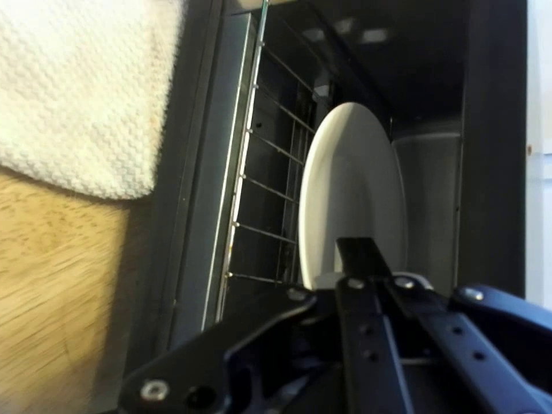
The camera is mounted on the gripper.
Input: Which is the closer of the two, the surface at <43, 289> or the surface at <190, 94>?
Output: The surface at <43, 289>.
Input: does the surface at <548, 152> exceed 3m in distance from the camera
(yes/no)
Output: No.
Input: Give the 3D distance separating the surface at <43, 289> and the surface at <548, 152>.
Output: 1.178m.
